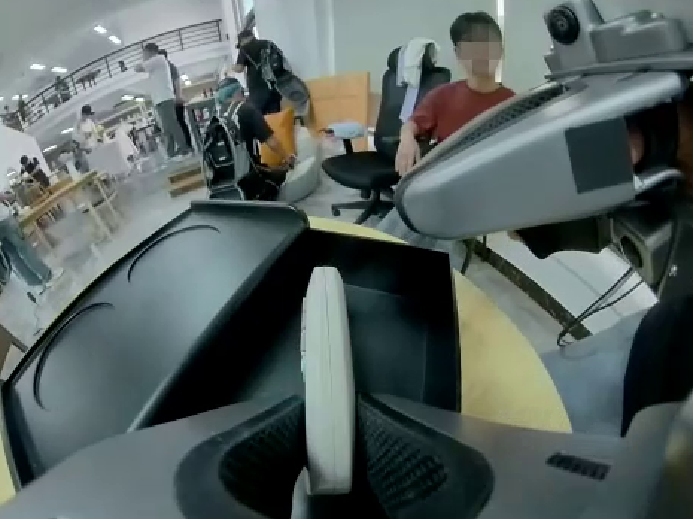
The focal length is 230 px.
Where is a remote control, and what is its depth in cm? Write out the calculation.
Position in the image: (325, 369)
Endpoints: (305, 382), (354, 379)
Apparent span = √((354 − 305)² + (382 − 379)²) = 49 px
True span ≈ 2.1 cm
Distance = focal length × true span / apparent span = 230 × 2.1 / 49 = 9.9 cm
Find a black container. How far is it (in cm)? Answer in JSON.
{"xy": [151, 340], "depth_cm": 12.4}
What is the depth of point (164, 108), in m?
2.359
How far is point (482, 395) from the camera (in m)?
0.144
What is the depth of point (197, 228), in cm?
19.8
